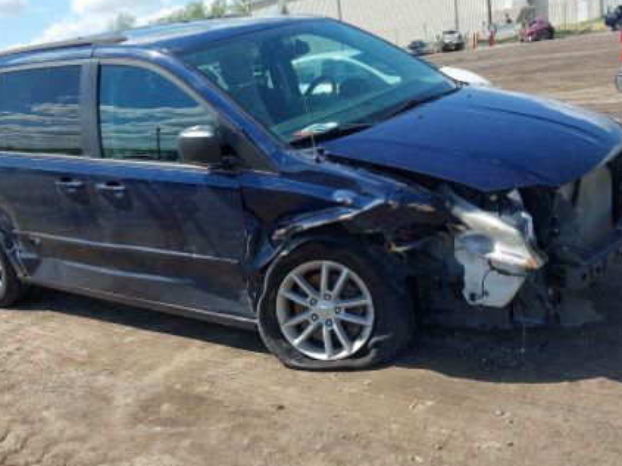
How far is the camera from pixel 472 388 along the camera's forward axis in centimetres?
406

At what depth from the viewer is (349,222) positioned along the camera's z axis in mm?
4030

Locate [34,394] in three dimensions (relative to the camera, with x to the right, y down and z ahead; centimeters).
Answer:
(-159, 93, 465)

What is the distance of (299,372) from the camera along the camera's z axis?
4478 mm

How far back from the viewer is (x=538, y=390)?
13.0ft

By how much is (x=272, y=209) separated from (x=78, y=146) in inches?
61.3

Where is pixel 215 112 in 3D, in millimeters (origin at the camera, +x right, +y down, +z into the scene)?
(-517, -652, 4417)

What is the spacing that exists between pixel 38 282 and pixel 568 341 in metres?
3.59

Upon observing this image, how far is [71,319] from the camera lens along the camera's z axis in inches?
232

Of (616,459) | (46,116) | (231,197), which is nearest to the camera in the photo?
(616,459)

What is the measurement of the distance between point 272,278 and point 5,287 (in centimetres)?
279

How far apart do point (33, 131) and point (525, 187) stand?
328 cm

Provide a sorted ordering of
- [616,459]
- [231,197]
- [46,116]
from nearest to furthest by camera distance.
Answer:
[616,459] → [231,197] → [46,116]

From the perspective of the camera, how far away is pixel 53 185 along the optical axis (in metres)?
5.24

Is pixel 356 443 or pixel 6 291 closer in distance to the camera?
pixel 356 443

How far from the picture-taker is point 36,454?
395cm

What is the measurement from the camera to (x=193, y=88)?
14.8 feet

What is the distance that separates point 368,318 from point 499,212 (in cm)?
85

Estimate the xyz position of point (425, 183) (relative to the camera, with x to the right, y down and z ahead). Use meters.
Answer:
(0.55, -0.24, 3.98)

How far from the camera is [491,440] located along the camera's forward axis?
3.59 m

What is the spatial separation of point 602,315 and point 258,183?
2.09 meters

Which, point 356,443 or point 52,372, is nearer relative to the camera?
point 356,443

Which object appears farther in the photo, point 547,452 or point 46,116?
point 46,116
